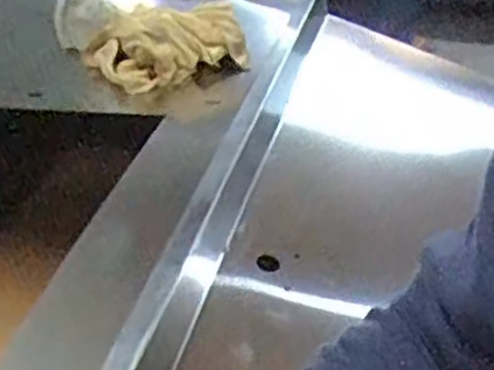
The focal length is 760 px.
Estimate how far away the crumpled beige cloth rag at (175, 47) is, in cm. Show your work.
Opposite edges: (82, 60), (243, 32)
Physical size ≈ 17.0 cm
Apparent size = √((243 - 82)² + (60 - 32)²) = 163 px
Distance from the camera = focal length · physical size / apparent size = 760 · 17.0 / 163 = 79.3 cm
